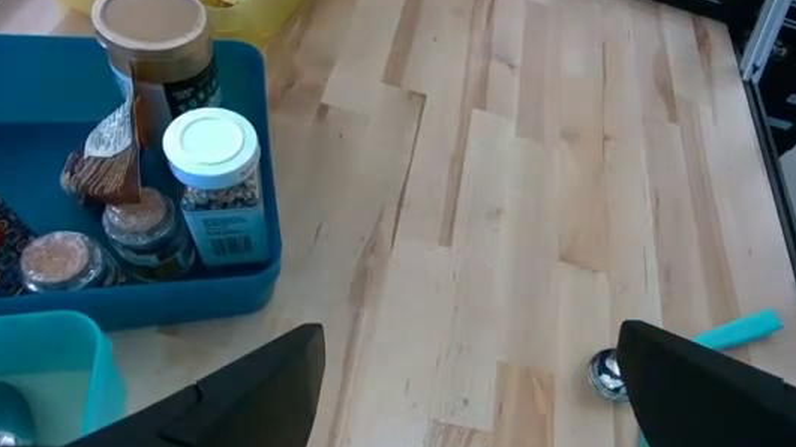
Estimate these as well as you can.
What is the remaining forward travel for the fingers to reach the brown packet at 102,168? Answer in a sentence. Along the gripper's pointing direction, the brown packet at 102,168 lies ahead of the fingertips by 173 mm.
how far is the hand from the white-capped jar at 212,149 at the finger tips
Answer in a sentence. The separation between the fingertips and the white-capped jar at 212,149 measures 191 mm.
Tell me how to nudge the arm so it's aiming right at the brown packet at 102,168. Answer in a sentence. Depth aside, aligning with the brown packet at 102,168 needs a move of 193 mm left and 10 mm up.
